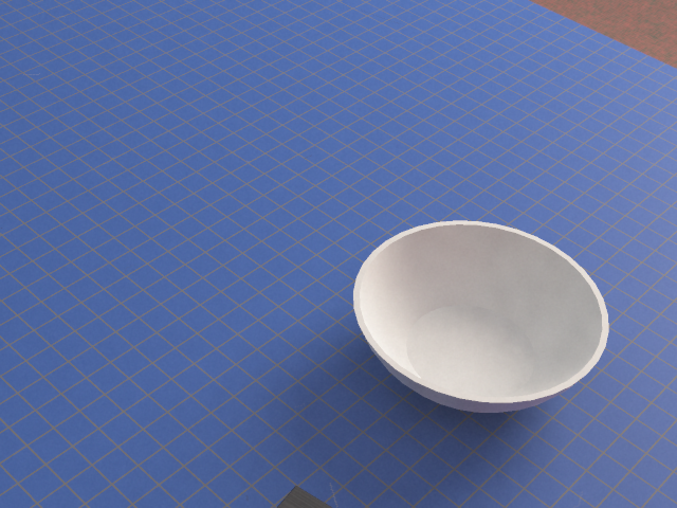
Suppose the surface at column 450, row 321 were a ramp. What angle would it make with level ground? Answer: 0°
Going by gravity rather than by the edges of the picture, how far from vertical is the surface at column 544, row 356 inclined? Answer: 54°
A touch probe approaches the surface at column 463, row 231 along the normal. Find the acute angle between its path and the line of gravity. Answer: 69°
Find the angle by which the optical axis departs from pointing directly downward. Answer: 48°
